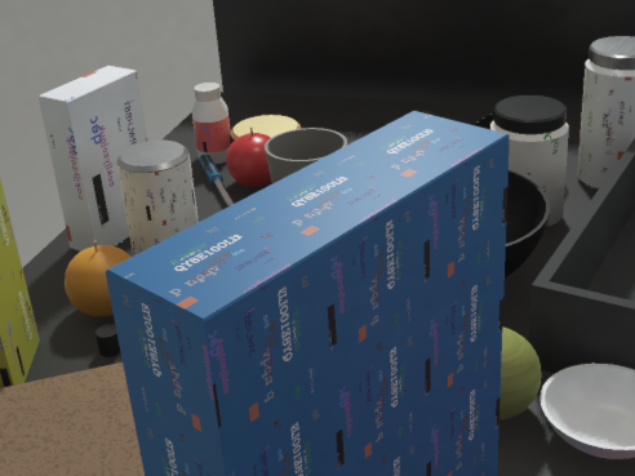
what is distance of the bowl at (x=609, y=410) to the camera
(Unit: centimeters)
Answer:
67.8 cm, roughly.
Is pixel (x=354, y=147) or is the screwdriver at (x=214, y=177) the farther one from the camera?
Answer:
The screwdriver at (x=214, y=177), I'd say.
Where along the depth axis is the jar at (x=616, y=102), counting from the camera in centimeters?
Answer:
92.8 cm or so.
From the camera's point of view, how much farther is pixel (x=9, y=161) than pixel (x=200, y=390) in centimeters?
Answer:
The gap is 249.3 cm.
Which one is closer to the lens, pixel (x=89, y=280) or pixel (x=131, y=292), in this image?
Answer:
pixel (x=131, y=292)
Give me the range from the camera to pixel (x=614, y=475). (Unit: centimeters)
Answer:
Looks like 62.8 cm.
